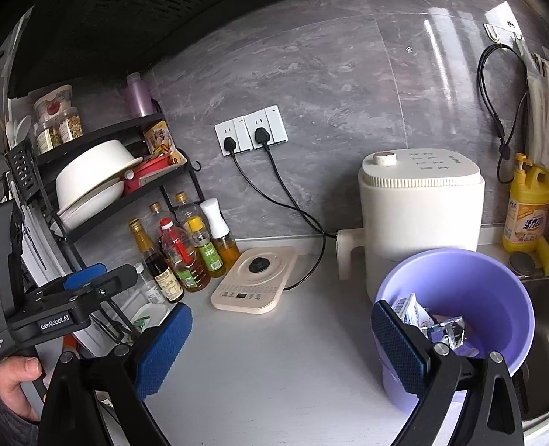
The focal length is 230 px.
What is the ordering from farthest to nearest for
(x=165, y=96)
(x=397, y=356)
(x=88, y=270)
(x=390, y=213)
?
(x=165, y=96)
(x=390, y=213)
(x=88, y=270)
(x=397, y=356)

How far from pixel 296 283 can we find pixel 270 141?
33.4 centimetres

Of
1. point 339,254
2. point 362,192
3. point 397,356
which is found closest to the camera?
point 397,356

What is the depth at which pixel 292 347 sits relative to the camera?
359mm

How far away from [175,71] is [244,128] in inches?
11.34

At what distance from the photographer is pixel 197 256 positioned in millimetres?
594

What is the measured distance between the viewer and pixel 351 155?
1.506ft

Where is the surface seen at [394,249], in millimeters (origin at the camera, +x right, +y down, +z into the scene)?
(167, 36, 282)

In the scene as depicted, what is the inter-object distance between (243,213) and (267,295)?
0.846ft

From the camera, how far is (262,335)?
402 mm

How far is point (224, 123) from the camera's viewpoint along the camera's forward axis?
0.516m

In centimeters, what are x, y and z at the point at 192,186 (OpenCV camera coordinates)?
(-24.4, -11.1, 64.1)

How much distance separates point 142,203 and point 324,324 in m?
0.609

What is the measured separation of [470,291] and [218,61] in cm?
67.2

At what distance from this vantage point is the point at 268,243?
25.52 inches

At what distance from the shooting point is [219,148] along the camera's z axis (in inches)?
22.05

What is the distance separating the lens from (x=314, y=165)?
1.644 ft

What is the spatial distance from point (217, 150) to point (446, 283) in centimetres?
57.5

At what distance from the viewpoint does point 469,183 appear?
202 millimetres

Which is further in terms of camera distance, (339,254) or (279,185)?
(279,185)

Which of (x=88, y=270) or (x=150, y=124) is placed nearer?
(x=88, y=270)

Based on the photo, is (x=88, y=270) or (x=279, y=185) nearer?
(x=88, y=270)

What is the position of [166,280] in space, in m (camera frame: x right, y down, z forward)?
(-0.291, 0.150, 0.543)
